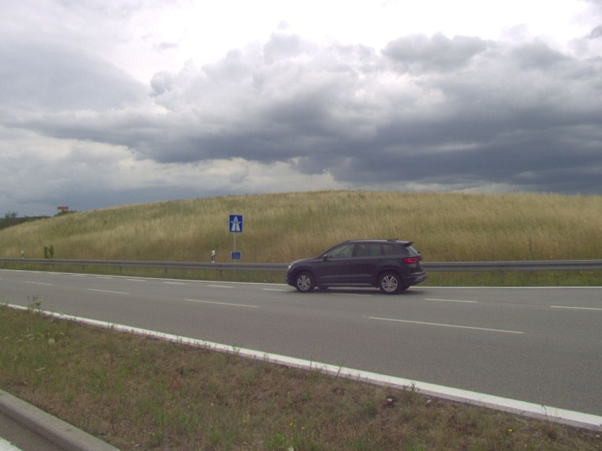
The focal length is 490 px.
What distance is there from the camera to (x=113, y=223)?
52682 millimetres

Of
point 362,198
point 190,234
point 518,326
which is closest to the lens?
point 518,326

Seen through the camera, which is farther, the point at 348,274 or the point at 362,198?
the point at 362,198

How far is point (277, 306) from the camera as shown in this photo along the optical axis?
1193 cm

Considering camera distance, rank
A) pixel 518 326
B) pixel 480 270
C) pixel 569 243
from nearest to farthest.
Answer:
pixel 518 326
pixel 480 270
pixel 569 243

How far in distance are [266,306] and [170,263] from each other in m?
18.8

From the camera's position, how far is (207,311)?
10.7m

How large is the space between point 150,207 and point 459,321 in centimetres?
5421

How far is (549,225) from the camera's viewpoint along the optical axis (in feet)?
88.2

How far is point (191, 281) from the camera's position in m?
22.1

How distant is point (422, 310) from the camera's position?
10.7 meters

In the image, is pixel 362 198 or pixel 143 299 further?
pixel 362 198

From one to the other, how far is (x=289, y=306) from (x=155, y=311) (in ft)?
10.4

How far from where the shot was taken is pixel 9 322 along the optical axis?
28.9ft

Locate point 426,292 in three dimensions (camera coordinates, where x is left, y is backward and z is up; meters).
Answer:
(-3.44, -13.68, -1.80)

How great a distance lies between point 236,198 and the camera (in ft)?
189

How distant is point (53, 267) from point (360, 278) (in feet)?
82.8

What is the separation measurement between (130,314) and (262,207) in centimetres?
3607

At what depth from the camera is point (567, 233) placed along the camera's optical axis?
77.8ft

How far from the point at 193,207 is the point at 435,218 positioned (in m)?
30.7

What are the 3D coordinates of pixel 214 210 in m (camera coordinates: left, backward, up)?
(8.70, -49.04, 1.42)

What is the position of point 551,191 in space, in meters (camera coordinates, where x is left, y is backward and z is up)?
(-21.10, -42.72, 2.73)

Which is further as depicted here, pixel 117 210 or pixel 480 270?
pixel 117 210
